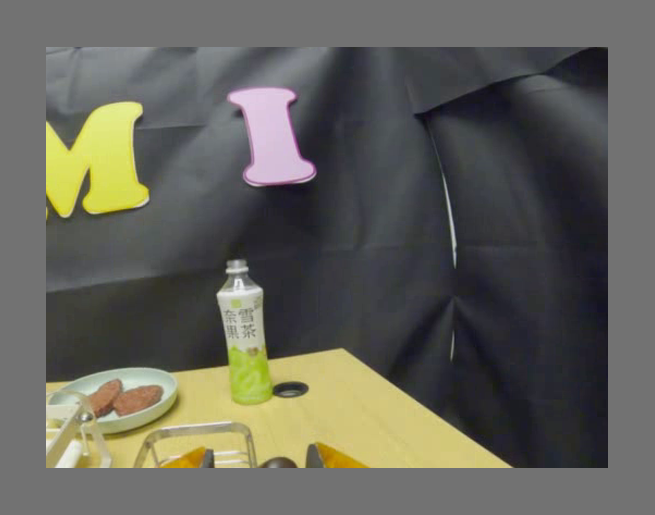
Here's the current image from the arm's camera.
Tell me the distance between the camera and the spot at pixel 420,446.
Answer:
11.9in
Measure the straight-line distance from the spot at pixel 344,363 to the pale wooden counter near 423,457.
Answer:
11.4in
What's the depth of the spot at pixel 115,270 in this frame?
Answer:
23.9in
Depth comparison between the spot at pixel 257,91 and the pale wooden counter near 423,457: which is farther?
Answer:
the spot at pixel 257,91
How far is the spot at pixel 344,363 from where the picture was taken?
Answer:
22.1in
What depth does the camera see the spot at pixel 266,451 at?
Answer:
11.6in
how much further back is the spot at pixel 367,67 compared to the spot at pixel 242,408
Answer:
17.9in
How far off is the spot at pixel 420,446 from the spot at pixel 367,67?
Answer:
39.4in
